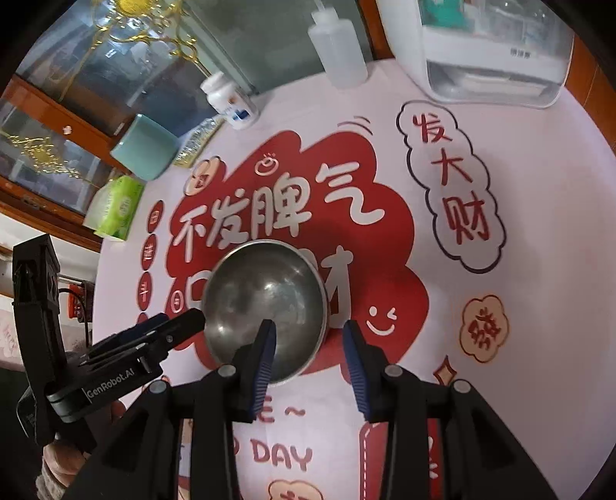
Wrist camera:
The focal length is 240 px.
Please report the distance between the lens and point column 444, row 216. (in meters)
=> It's roughly 0.188 m from the lens.
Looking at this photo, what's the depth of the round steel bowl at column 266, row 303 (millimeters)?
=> The camera is 190 mm from the round steel bowl at column 266, row 303.
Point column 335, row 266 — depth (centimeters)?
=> Roughly 21.5 cm from the viewpoint.
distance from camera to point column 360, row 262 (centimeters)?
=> Approximately 20.7 cm.
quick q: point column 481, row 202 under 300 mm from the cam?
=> Yes.
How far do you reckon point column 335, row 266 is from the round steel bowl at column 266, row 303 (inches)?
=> Around 2.8 in.
